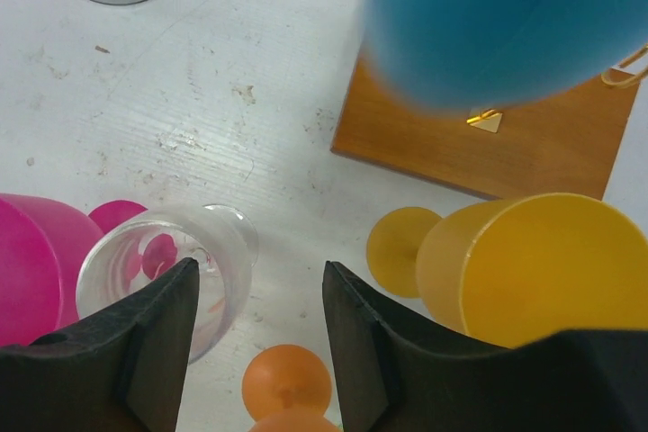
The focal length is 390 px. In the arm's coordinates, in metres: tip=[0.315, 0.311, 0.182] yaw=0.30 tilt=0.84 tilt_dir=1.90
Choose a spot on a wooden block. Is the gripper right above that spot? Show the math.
Wooden block: at (549, 153)
Going straight down, the gripper lands at: (268, 231)
Error right in the image: about 0.219 m
Error up in the image: about 0.064 m
Image right, in the arm's axes = (cos(yaw), sin(yaw)) = (cos(0.30), sin(0.30)) = (0.955, 0.296)
Image up, in the arm's axes = (-sin(yaw), cos(yaw)) = (-0.296, 0.955)
Move = error right * image right + error up * image up = 0.219 * (0.955, 0.296) + 0.064 * (-0.296, 0.955) = (0.190, 0.126) m
Target = tip + move = (0.315, 0.311) + (0.190, 0.126) = (0.505, 0.437) m
Distance to move = sqrt(0.190^2 + 0.126^2) = 0.228 m
Lined up (within 0.02 m)? 0.228 >= 0.02, so no
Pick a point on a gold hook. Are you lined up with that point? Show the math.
Gold hook: at (618, 85)
Going straight down, the gripper lands at: (268, 231)
Error right in the image: about 0.268 m
Error up in the image: about 0.116 m
Image right, in the arm's axes = (cos(yaw), sin(yaw)) = (cos(0.30), sin(0.30)) = (0.955, 0.296)
Image up, in the arm's axes = (-sin(yaw), cos(yaw)) = (-0.296, 0.955)
Move = error right * image right + error up * image up = 0.268 * (0.955, 0.296) + 0.116 * (-0.296, 0.955) = (0.222, 0.190) m
Target = tip + move = (0.315, 0.311) + (0.222, 0.190) = (0.537, 0.501) m
Distance to move = sqrt(0.222^2 + 0.190^2) = 0.292 m
Lined up (within 0.02 m)? 0.292 >= 0.02, so no
